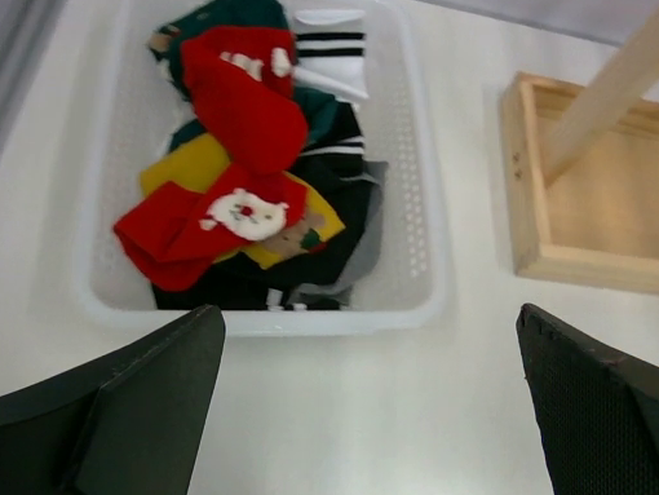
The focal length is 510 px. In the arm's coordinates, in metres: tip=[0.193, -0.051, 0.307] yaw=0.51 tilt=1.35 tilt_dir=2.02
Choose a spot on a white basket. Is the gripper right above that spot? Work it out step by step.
White basket: pixel (423, 200)
Where the gripper would land: (285, 438)
Gap right in the picture ≈ 0.092 m
Gap up in the picture ≈ 0.174 m
Picture right, in the arm's axes = (cos(yaw), sin(yaw)) = (cos(0.51), sin(0.51)) = (0.873, 0.488)
Picture up, in the arm's axes = (-sin(yaw), cos(yaw)) = (-0.488, 0.873)
Move = gap right × picture right + gap up × picture up = 0.092 × (0.873, 0.488) + 0.174 × (-0.488, 0.873) = (-0.005, 0.197) m
Target = tip + move = (0.193, -0.051) + (-0.005, 0.197) = (0.188, 0.146) m
Length of the move = √((-0.005)² + 0.197²) = 0.197 m
Lined up (within 0.02 m)? 0.197 ≥ 0.02, so no
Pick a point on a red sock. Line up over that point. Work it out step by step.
Red sock: pixel (169, 235)
Where the gripper would land: (285, 438)
Gap right in the picture ≈ -0.103 m
Gap up in the picture ≈ 0.134 m
Picture right, in the arm's axes = (cos(yaw), sin(yaw)) = (cos(0.51), sin(0.51)) = (0.873, 0.488)
Picture up, in the arm's axes = (-sin(yaw), cos(yaw)) = (-0.488, 0.873)
Move = gap right × picture right + gap up × picture up = -0.103 × (0.873, 0.488) + 0.134 × (-0.488, 0.873) = (-0.155, 0.067) m
Target = tip + move = (0.193, -0.051) + (-0.155, 0.067) = (0.038, 0.016) m
Length of the move = √((-0.155)² + 0.067²) = 0.169 m
Lined up to begin with (within 0.02 m)? 0.169 ≥ 0.02, so no
